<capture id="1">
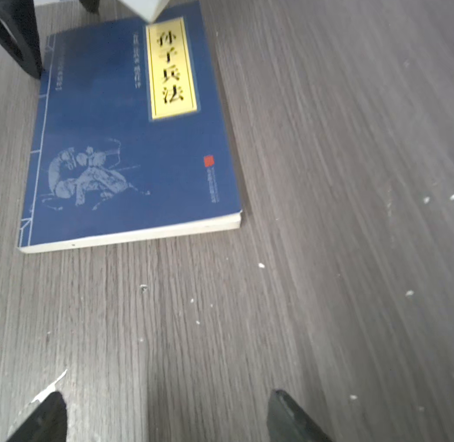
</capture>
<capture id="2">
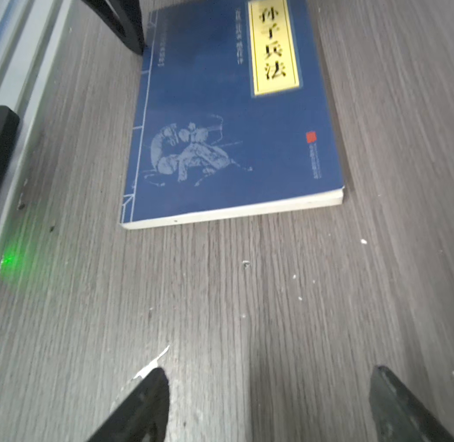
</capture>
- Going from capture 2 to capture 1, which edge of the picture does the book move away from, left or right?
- right
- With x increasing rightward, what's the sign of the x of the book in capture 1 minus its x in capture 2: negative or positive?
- negative
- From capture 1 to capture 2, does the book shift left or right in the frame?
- right
